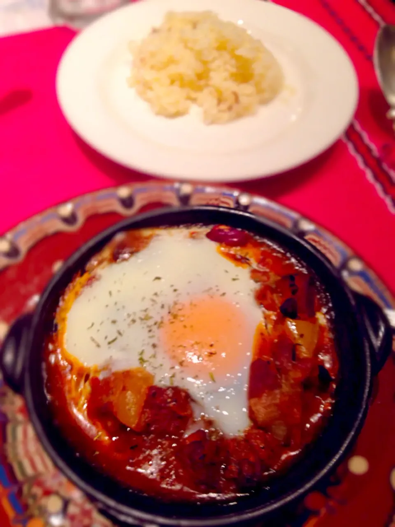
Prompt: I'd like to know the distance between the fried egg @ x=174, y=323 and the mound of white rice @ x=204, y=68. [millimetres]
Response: 214 mm

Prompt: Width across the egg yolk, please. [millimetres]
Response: 43 mm

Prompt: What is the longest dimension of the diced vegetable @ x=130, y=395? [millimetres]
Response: 26 mm

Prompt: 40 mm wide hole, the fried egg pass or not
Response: no

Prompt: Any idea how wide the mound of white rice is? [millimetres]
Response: 103 mm

